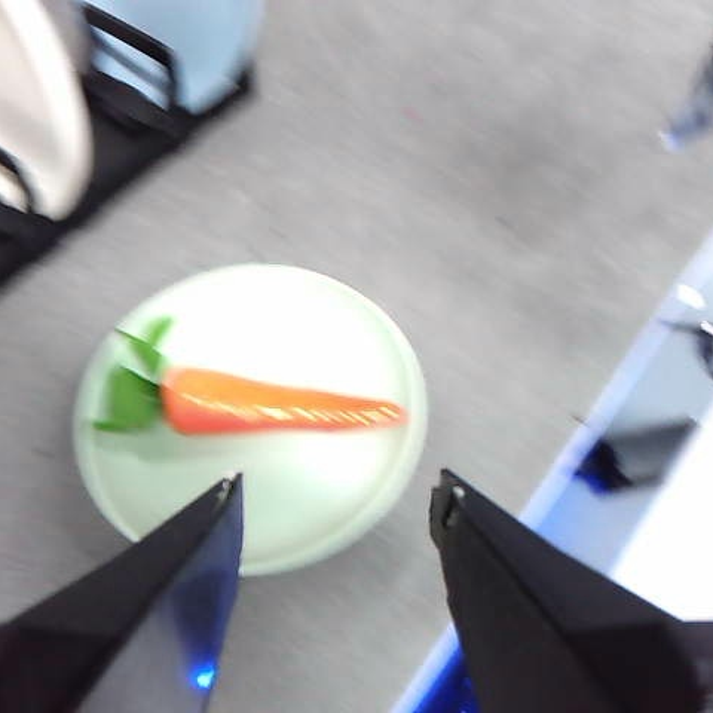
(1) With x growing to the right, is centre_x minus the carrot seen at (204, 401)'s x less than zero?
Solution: no
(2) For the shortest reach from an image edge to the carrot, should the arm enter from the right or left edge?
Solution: left
